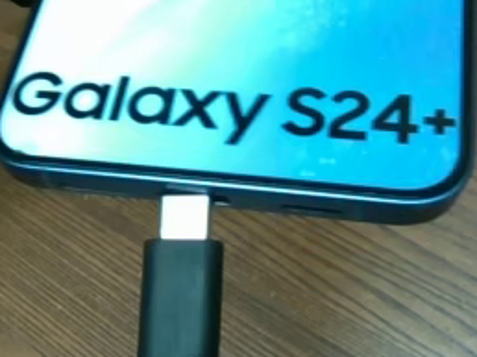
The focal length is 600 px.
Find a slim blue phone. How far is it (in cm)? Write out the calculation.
Position in the image: (243, 71)
Edges: (10, 81), (472, 81)
Size in pixels = 472 - 10 = 462 px
Physical size ~ 7.3 cm
Depth = focal length * physical size / size in pixels = 600 * 7.3 / 462 = 9.5 cm
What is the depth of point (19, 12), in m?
0.417
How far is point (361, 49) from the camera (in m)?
0.093
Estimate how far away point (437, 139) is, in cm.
8.6
